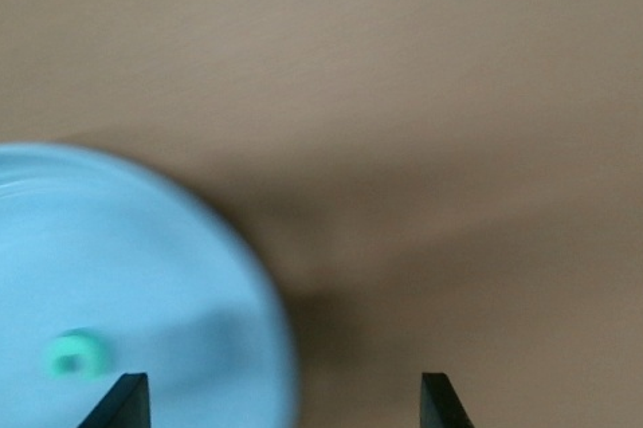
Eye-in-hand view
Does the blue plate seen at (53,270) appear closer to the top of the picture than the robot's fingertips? Yes.
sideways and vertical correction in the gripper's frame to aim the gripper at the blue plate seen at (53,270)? Move 10.1 cm left and 2.5 cm up.
